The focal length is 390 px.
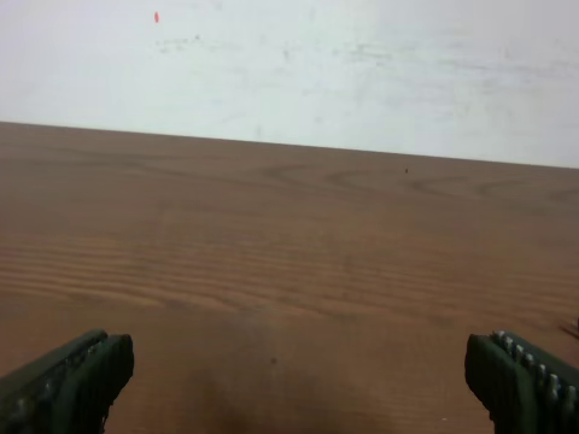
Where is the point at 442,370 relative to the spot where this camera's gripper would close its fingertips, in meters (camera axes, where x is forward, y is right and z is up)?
(0.186, 0.110, -0.079)

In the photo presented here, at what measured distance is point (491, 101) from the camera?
0.562 m

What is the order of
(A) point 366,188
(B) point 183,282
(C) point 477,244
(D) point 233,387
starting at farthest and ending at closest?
1. (A) point 366,188
2. (C) point 477,244
3. (B) point 183,282
4. (D) point 233,387

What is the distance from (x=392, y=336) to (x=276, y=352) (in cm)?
9.3

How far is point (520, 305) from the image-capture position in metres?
0.343

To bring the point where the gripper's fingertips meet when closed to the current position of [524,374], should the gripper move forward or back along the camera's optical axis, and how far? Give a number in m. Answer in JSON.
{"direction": "back", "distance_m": 0.018}

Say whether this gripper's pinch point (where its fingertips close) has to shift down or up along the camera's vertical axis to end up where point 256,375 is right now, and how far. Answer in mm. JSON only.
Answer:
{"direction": "down", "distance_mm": 76}

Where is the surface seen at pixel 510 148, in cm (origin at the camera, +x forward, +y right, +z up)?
(60.0, 34.7, 10.7)

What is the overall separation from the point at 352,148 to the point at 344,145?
15 mm

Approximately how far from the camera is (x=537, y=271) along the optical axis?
0.384 meters

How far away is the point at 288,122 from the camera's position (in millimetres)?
593

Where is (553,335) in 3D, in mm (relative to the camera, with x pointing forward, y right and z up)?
(315, 219, -99)

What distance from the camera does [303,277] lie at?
0.358 m

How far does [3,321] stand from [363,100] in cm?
49.2

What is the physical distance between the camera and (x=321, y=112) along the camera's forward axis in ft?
1.912

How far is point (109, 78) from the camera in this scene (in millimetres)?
570

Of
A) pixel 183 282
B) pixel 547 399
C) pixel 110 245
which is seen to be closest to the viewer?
pixel 547 399

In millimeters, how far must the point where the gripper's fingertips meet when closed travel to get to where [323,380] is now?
194

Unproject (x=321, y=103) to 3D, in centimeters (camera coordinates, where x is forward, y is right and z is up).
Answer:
(57.6, 4.7, 16.8)

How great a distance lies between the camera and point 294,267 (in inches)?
14.58

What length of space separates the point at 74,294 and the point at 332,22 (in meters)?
0.444

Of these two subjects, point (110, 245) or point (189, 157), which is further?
point (189, 157)

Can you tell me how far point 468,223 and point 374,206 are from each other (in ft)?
0.366

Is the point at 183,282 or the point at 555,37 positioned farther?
the point at 555,37

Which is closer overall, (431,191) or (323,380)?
(323,380)

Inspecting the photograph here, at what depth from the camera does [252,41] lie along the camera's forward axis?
536 mm

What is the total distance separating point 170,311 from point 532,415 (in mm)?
282
